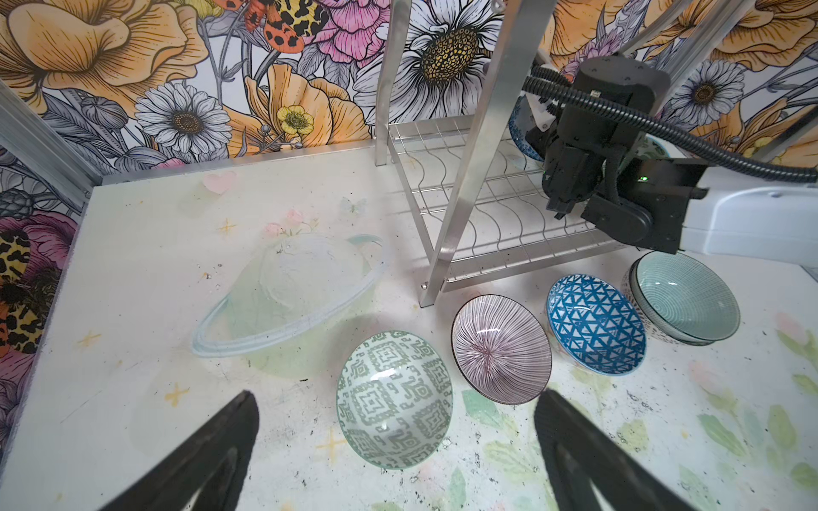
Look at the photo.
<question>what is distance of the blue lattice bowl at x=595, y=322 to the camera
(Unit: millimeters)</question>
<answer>approximately 383 mm</answer>
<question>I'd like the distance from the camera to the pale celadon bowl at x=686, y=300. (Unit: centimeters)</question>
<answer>approximately 38.5 cm</answer>
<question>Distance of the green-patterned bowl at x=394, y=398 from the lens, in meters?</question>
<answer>approximately 0.331 m</answer>
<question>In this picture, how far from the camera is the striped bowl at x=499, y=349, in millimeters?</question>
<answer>approximately 360 mm</answer>
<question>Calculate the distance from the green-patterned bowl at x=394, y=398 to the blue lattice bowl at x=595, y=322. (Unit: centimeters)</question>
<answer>approximately 28.2 cm</answer>
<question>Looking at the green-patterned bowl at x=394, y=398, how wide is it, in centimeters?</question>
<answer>approximately 11.9 cm</answer>
